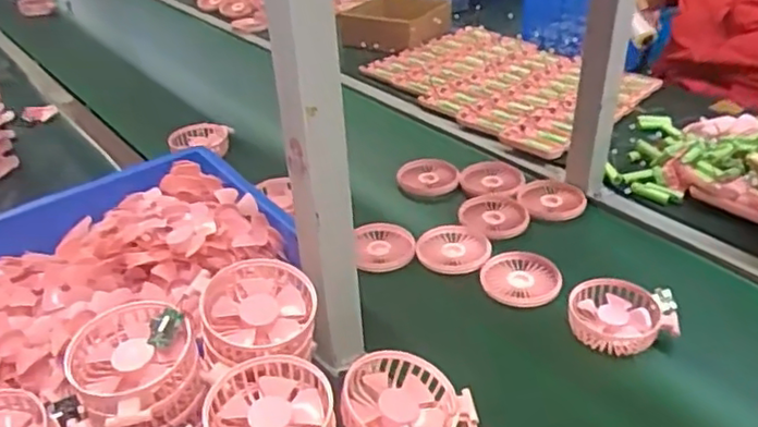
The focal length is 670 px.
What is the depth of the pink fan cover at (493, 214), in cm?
87.4
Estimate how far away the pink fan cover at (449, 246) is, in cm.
81.9
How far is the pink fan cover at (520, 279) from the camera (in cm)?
76.5
